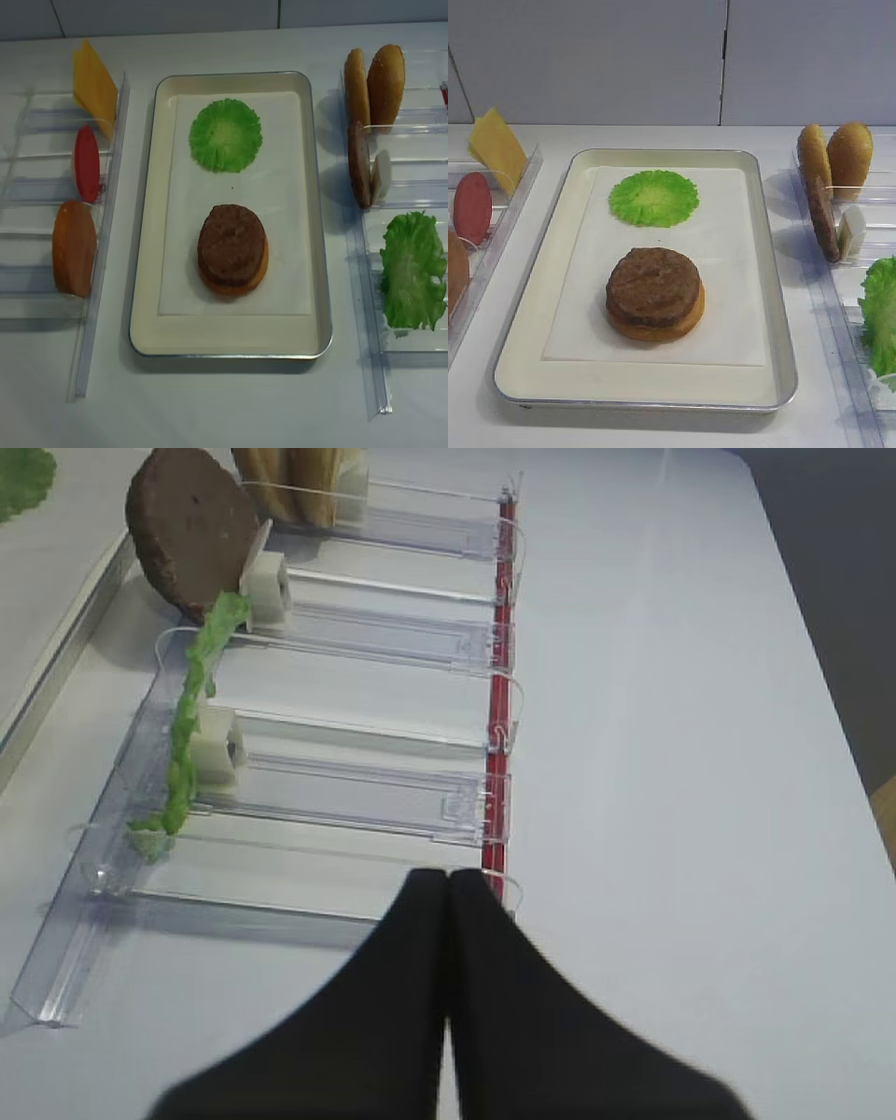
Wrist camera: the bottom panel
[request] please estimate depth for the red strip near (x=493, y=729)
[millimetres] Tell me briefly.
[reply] The depth of the red strip near (x=493, y=729) is 373 mm.
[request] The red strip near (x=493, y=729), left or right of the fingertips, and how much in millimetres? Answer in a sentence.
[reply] With respect to the gripper tips, the lateral displacement of the red strip near (x=493, y=729) is 25 mm right.
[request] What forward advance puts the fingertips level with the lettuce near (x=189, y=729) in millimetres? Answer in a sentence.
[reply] Ignoring sideways offset, the lettuce near (x=189, y=729) is ahead of the fingertips along the tool axis by 119 mm.
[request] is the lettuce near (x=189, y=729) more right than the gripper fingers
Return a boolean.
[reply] false
